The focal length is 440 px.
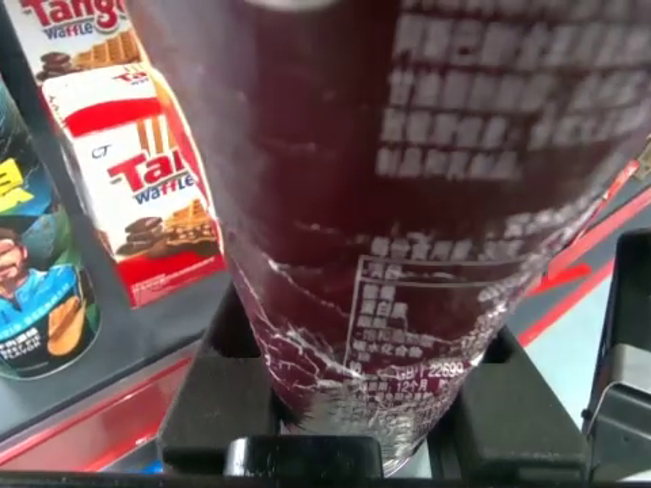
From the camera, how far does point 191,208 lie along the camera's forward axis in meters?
0.252

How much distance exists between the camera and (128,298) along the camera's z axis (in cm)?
27.7

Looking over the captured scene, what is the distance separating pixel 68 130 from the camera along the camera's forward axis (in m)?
0.196

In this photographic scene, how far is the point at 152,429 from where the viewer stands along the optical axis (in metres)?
0.260
